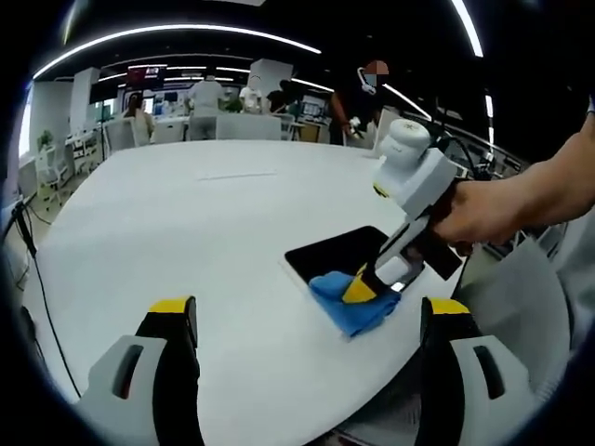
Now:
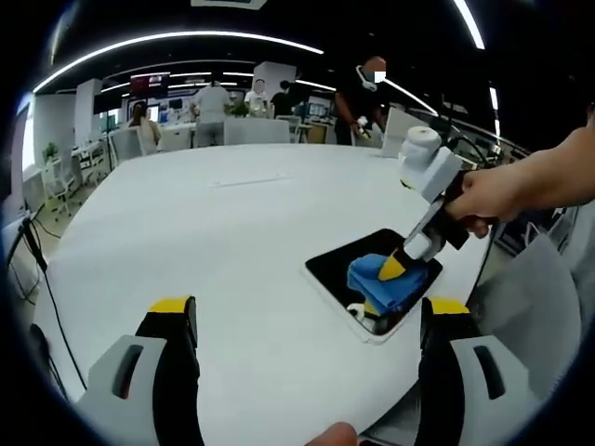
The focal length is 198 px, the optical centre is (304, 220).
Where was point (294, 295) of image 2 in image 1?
[273, 287]
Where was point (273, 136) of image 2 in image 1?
[265, 132]
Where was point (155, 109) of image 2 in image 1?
[150, 101]
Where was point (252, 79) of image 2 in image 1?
[248, 75]
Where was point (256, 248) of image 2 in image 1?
[239, 240]
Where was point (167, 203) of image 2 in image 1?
[156, 194]
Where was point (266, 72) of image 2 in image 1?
[262, 68]
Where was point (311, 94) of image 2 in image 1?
[306, 93]
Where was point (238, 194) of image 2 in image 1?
[226, 188]
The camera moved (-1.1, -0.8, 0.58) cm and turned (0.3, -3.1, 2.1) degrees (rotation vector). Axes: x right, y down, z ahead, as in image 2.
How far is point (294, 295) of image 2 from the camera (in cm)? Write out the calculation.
In image 1: (273, 287)
Lens distortion: small
Without the rotation = (273, 287) rotated by (-0.3, 3.1, -2.1) degrees = (286, 289)
Parallax in x = 286 - 294 = -8 px, too small to triangulate
Depth: about 25.0 cm
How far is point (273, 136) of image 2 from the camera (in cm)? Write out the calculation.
In image 1: (265, 132)
Lens distortion: too large to triangulate
Depth: about 122.4 cm
